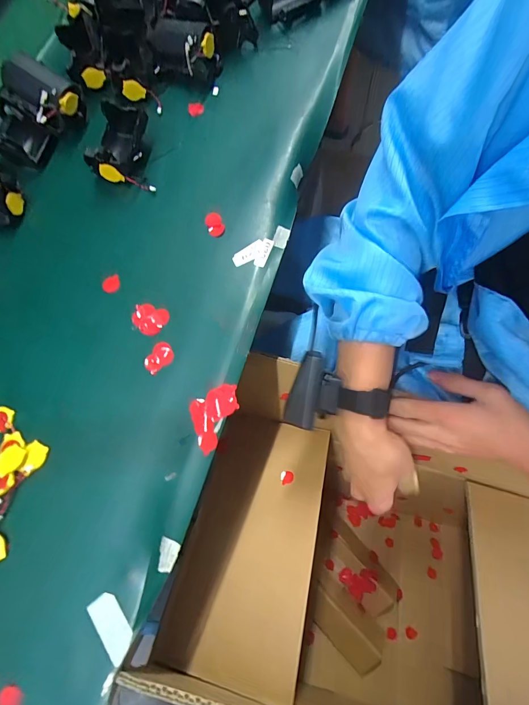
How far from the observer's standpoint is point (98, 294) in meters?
0.318

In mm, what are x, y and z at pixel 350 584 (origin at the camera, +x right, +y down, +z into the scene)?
(138, 374, 547)

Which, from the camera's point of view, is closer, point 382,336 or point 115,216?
point 382,336

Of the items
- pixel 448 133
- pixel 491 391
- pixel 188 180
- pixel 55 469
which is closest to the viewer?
pixel 448 133

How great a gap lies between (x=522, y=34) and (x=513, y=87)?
0.023 metres

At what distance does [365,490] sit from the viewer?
356 millimetres

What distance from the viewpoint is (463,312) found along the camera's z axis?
1.171 ft

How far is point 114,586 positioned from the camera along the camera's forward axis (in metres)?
0.249

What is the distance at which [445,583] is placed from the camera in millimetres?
568

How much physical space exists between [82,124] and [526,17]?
1.337 feet

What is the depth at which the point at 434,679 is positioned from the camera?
49.3cm

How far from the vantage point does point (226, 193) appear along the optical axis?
13.62 inches

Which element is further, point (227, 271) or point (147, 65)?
point (147, 65)

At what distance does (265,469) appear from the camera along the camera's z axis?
0.430 m

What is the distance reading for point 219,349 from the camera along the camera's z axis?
29.3cm

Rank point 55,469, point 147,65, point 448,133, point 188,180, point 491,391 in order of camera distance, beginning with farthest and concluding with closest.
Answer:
point 147,65, point 188,180, point 491,391, point 55,469, point 448,133

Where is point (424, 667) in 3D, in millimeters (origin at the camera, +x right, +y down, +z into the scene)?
(236, 465, 502)

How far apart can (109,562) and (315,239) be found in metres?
0.475

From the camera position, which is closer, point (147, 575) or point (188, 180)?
point (147, 575)

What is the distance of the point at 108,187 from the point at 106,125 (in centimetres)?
7.4

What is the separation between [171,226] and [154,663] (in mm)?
417

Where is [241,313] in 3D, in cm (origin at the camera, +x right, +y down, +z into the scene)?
(-2.1, -3.5, 30.4)

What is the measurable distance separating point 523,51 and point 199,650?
51.7cm
